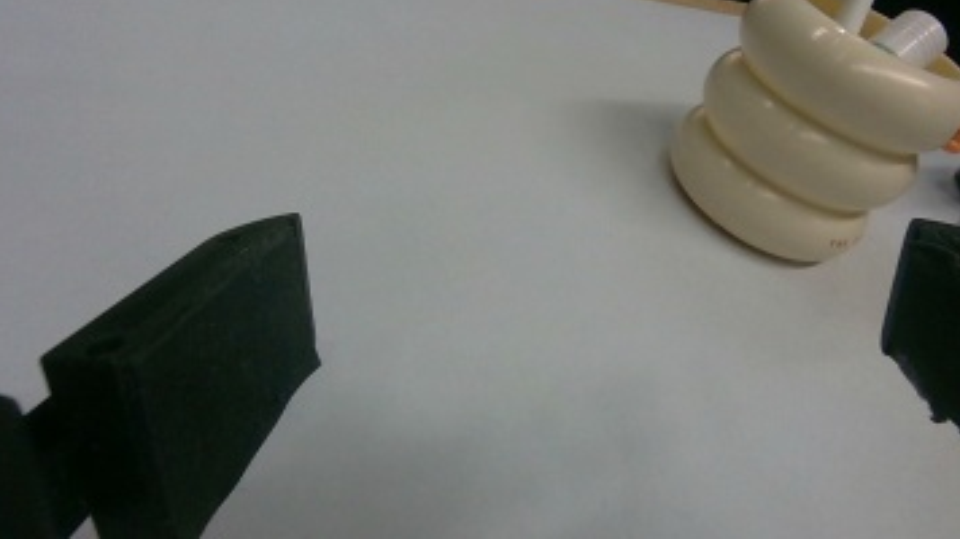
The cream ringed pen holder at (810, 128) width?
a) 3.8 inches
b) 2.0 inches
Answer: a
